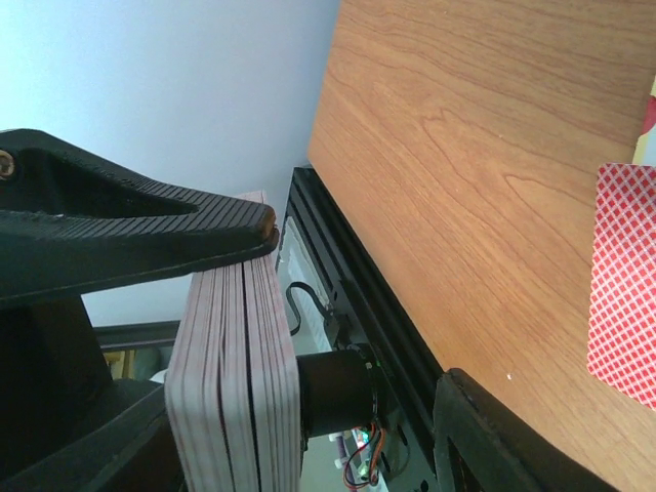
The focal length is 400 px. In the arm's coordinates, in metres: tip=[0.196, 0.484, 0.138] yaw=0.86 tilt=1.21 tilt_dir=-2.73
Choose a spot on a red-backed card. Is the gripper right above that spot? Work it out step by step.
Red-backed card: at (622, 297)
Where the gripper would land: (643, 341)
Offset right in the image ≈ -0.006 m
Offset up in the image ≈ 0.015 m
Image right, in the arm's axes = (cos(yaw), sin(yaw)) = (cos(0.86), sin(0.86)) = (0.652, 0.758)
Image up, in the arm's axes = (-sin(yaw), cos(yaw)) = (-0.758, 0.652)
Move = offset right * image right + offset up * image up = -0.006 * (0.652, 0.758) + 0.015 * (-0.758, 0.652) = (-0.015, 0.005) m
Goal = tip + move = (0.196, 0.484) + (-0.015, 0.005) = (0.181, 0.489) m
Distance to move = sqrt((-0.015)^2 + 0.005^2) = 0.016 m
Lined up (within 0.02 m)? 0.016 < 0.02, so yes
